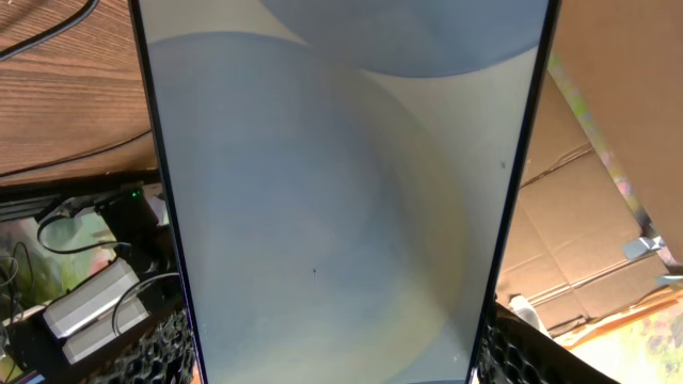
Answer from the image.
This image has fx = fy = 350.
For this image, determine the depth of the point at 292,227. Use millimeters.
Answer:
About 77 millimeters.
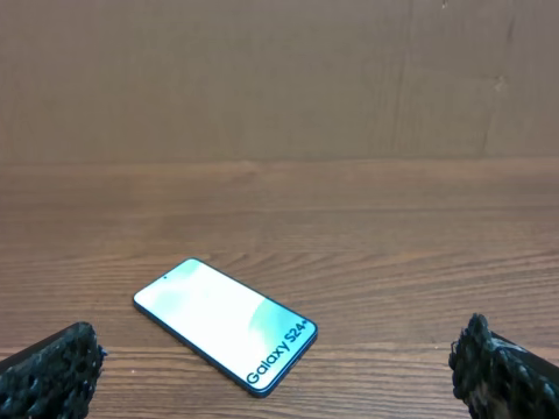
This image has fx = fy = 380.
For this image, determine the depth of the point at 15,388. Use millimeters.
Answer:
About 69 millimeters.
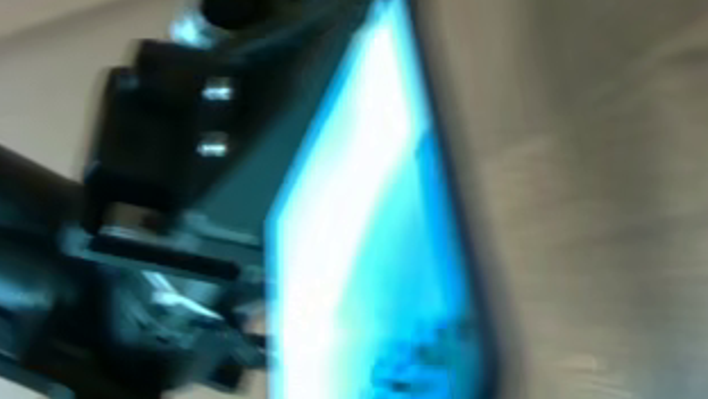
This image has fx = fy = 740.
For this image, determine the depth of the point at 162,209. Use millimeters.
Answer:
About 229 millimeters.
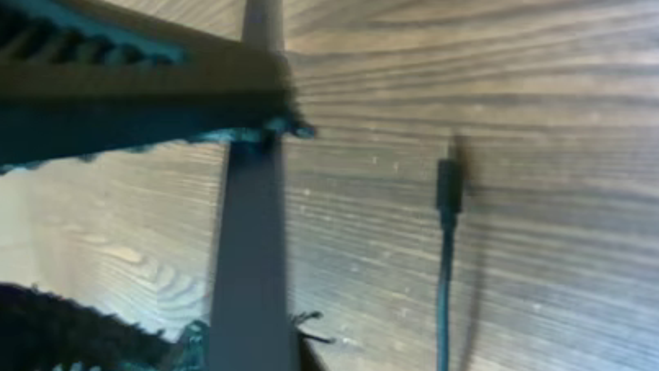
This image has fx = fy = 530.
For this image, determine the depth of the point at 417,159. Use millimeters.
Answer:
About 236 millimeters.
